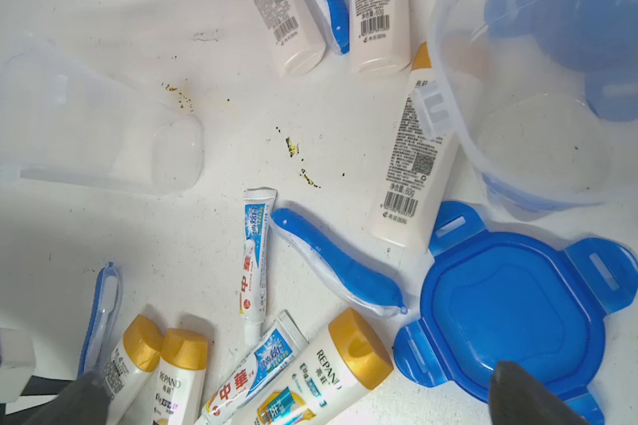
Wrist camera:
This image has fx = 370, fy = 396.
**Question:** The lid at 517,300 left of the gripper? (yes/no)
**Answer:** No

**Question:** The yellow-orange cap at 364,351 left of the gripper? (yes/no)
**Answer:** No

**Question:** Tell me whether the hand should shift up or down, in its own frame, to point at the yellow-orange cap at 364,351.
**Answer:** Down

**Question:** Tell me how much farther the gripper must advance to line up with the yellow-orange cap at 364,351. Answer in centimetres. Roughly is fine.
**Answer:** 9 centimetres

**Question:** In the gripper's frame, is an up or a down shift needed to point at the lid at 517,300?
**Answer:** Down

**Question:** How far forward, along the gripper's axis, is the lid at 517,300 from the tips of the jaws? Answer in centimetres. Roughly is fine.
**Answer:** 9 centimetres

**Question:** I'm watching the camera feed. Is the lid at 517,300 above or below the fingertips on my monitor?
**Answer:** Above

